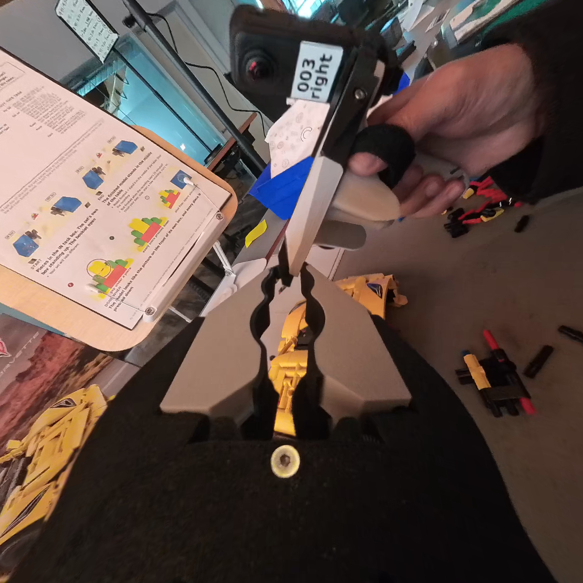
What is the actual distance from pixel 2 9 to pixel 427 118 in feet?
15.59

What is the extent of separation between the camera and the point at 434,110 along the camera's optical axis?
134mm

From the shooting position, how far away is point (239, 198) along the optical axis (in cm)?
422.9

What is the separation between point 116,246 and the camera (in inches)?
14.71

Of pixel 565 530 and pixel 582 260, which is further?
pixel 582 260

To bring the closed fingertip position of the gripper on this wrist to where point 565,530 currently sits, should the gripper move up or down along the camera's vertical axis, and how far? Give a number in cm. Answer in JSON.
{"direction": "down", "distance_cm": 13.0}

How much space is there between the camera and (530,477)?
0.13 metres

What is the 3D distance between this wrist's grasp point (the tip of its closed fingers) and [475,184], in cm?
25.8

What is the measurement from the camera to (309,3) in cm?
454.5

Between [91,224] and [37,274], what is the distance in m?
0.10

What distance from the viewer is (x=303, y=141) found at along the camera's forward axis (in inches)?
19.52

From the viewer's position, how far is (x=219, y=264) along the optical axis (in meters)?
2.85

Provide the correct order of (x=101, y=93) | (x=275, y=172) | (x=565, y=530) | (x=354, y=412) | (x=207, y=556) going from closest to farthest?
(x=207, y=556) → (x=354, y=412) → (x=565, y=530) → (x=275, y=172) → (x=101, y=93)

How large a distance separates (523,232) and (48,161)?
0.60 meters

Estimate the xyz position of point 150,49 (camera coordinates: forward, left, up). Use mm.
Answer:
(3397, 1959, 3359)

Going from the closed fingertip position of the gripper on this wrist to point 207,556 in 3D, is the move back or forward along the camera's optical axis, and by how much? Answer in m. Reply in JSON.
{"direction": "back", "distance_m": 0.114}

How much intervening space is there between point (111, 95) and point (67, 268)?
182.93 inches

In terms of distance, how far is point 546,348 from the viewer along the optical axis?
0.16 metres

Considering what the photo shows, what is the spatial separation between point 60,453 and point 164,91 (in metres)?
4.84

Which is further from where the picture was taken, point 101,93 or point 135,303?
point 101,93

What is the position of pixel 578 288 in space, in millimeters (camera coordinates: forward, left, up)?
(166, -195, 2)

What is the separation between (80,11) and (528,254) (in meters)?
2.86

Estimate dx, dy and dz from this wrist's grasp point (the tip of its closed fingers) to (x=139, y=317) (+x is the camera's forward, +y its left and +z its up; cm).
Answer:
(21.1, 22.6, -5.3)

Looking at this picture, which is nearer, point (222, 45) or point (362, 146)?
point (362, 146)

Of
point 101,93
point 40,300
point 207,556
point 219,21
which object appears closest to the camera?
point 207,556

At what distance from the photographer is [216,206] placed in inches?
17.07

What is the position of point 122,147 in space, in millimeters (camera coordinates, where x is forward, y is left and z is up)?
(405, 280, 239)
